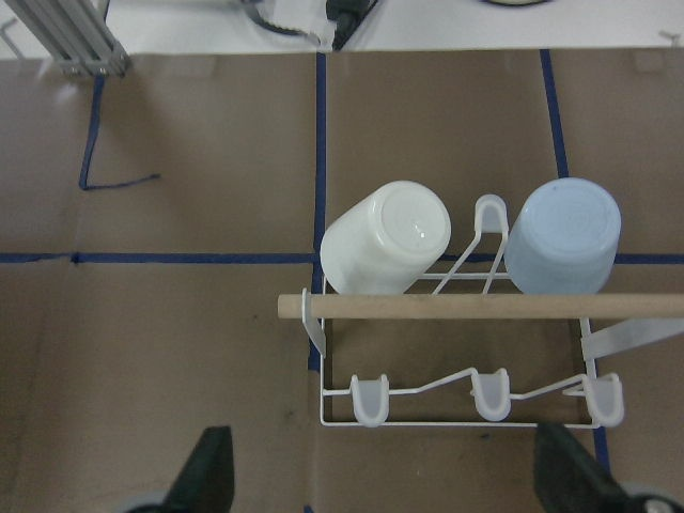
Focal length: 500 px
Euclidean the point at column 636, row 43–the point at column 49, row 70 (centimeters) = 69.1
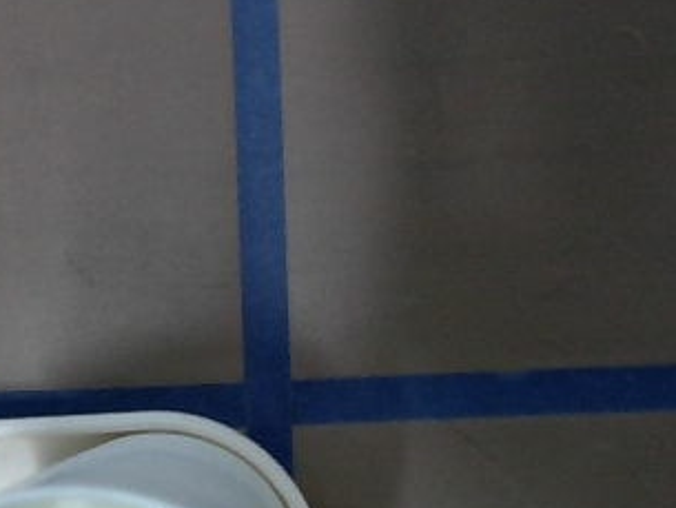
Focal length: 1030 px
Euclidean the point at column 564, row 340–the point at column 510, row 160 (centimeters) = 4.0
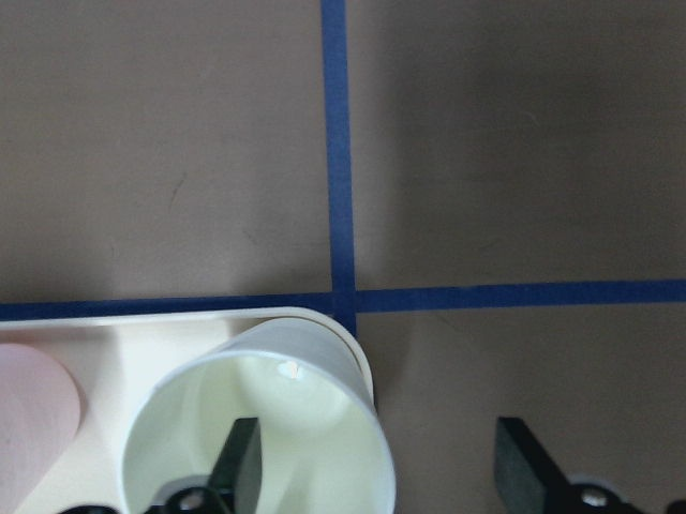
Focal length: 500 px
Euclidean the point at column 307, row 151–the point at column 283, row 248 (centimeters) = 4.2
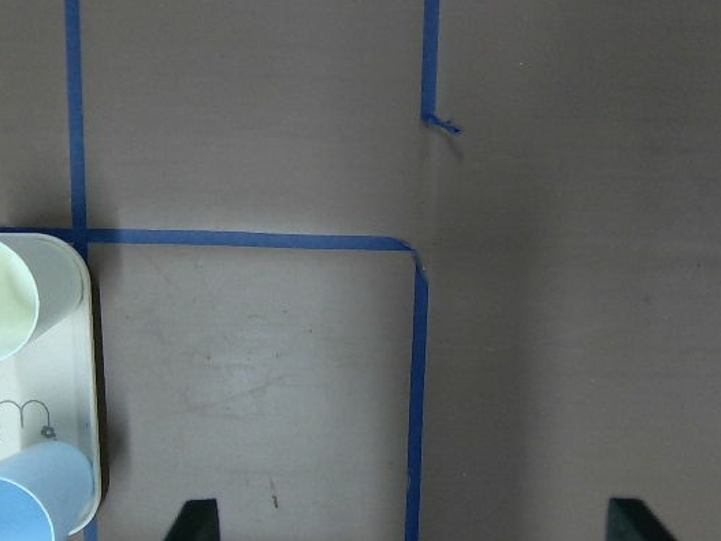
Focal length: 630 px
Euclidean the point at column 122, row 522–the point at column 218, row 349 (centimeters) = 15.4
